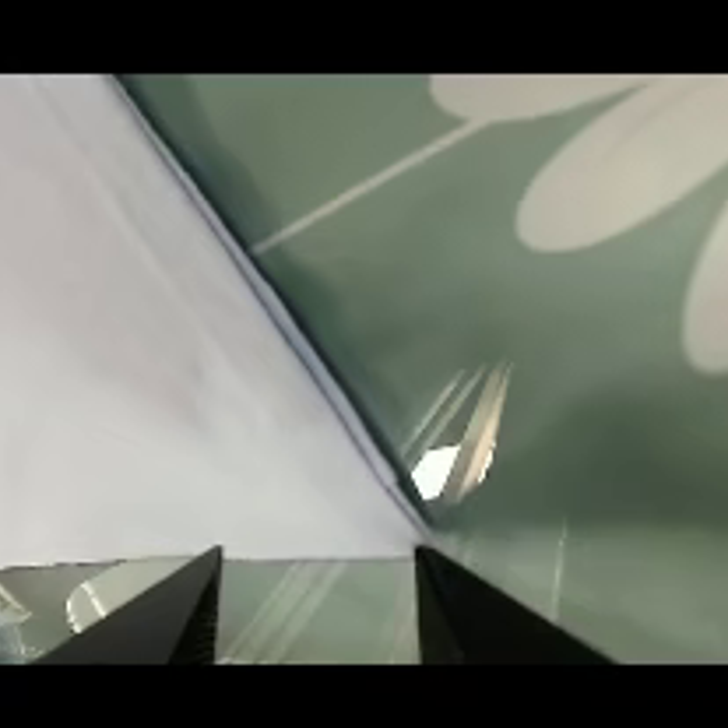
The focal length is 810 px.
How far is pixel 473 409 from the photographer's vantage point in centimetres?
15.8

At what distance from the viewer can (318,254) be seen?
15.1 cm

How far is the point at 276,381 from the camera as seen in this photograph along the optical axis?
178 mm

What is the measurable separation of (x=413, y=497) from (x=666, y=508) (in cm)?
5.4

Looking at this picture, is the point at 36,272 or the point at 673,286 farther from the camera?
the point at 36,272

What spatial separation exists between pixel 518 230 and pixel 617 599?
0.09 m

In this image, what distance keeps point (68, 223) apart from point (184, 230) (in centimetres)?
3.2

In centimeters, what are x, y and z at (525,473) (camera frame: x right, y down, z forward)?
(3.2, 2.2, 16.3)

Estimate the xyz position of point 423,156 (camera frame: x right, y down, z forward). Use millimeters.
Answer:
(9, -33, 130)

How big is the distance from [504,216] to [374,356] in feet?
0.14

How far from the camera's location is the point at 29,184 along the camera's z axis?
0.17 meters

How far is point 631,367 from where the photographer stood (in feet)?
0.45

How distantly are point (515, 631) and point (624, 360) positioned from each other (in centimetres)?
5.1

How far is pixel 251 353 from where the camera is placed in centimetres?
17.6

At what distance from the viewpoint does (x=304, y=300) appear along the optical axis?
16.0 cm

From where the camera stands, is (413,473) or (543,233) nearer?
(543,233)

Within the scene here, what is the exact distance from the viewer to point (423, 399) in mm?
162

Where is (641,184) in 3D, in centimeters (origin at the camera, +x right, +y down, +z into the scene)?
(3.9, -2.5, 11.9)

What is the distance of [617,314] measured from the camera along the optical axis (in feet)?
0.44

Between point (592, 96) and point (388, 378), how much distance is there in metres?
0.07
